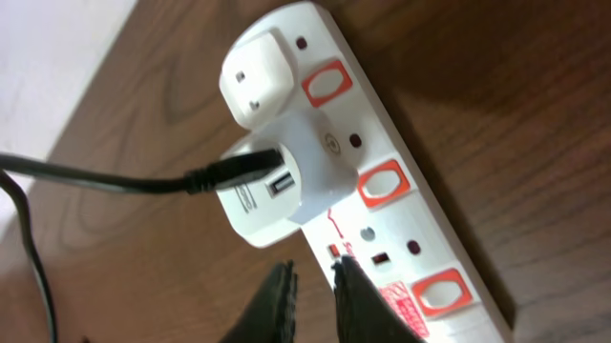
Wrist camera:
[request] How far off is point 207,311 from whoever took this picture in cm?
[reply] 27.1
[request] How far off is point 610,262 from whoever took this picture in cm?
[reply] 12.0
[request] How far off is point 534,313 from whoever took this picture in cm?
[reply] 13.6
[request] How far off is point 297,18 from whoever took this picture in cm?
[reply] 14.8
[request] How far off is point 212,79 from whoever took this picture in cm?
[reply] 22.0
